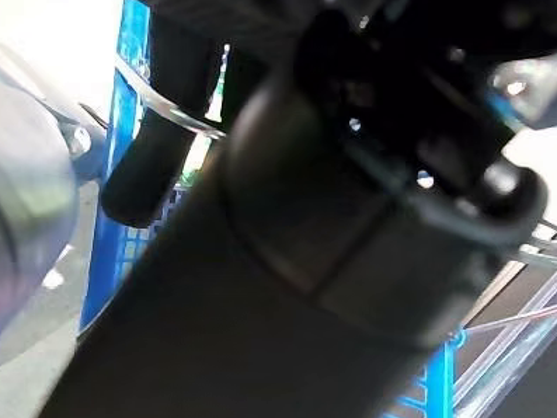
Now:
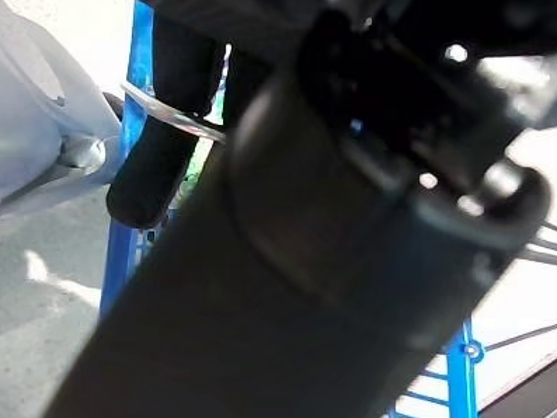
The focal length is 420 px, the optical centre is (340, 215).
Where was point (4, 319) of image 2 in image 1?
[44, 319]
